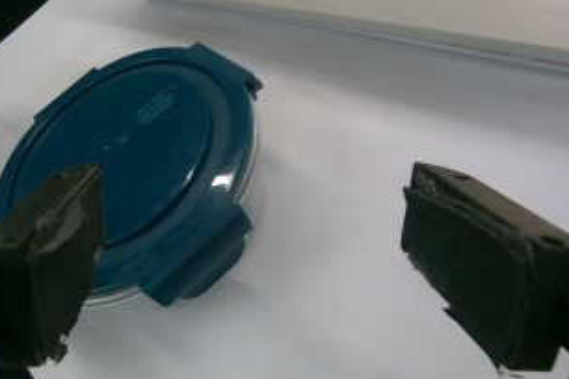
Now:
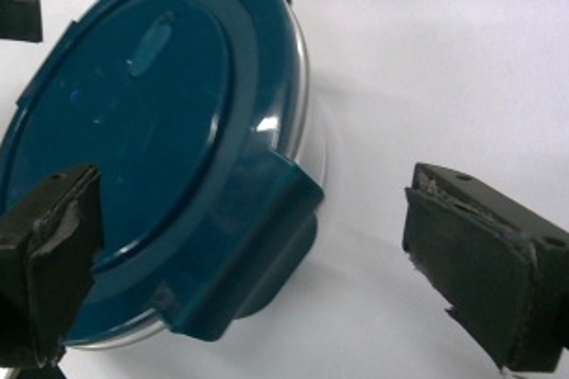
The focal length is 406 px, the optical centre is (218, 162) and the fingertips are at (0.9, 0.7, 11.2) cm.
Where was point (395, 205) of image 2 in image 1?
[300, 250]
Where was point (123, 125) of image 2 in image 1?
[123, 154]
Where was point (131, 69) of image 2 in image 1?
[139, 118]
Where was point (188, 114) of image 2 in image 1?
[176, 158]
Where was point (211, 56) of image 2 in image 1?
[194, 124]
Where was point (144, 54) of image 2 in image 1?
[151, 110]
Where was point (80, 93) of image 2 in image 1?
[94, 124]
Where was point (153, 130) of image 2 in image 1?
[146, 162]
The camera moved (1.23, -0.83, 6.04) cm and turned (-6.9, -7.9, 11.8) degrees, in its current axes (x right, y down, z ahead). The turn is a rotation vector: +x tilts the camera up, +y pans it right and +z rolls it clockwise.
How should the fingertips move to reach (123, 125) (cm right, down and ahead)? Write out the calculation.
Same point in image 1: (123, 154)
Lens distortion: small
With the camera's turn undone = (123, 154) rotated by (6.9, 7.9, -11.8) degrees = (175, 119)
Parallax in x = 175 - 123 = 52 px
Pixels from centre = 175 - 218 = -43 px
Depth = (focal length * move right - pixels from centre * move ahead) / parallax = (406 * 1.23 - (-43) * 6.04) / 52 = (499.38 - (-259.72)) / 52 = 759.1 / 52 = 14.6 cm
Right of the camera = (x - centre x) * depth / focal length = (123 - 218) * 14.6 / 406 = -3.4 cm
Down from the camera = (y - centre y) * depth / focal length = (125 - 162) * 14.6 / 406 = -1.3 cm
Offset = (right, down, depth) - fingertips = (-3.4, -1.3, 14.6) - (0.9, 0.7, 11.2) = (-4.3, -2.0, 3.4) cm
Between the fingers? no
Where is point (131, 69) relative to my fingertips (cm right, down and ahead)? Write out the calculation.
Same point in image 1: (139, 118)
Lens distortion: small
With the camera's turn undone = (139, 118) rotated by (6.9, 7.9, -11.8) degrees = (182, 81)
Parallax in x = 182 - 131 = 51 px
Pixels from centre = 182 - 218 = -36 px
Depth = (focal length * move right - pixels from centre * move ahead) / parallax = (406 * 1.23 - (-36) * 6.04) / 51 = (499.38 - (-217.44)) / 51 = 716.82 / 51 = 14.1 cm
Right of the camera = (x - centre x) * depth / focal length = (131 - 218) * 14.1 / 406 = -3.0 cm
Down from the camera = (y - centre y) * depth / focal length = (69 - 162) * 14.1 / 406 = -3.2 cm
Offset = (right, down, depth) - fingertips = (-3.0, -3.2, 14.1) - (0.9, 0.7, 11.2) = (-3.9, -3.9, 2.9) cm
Between the fingers? no
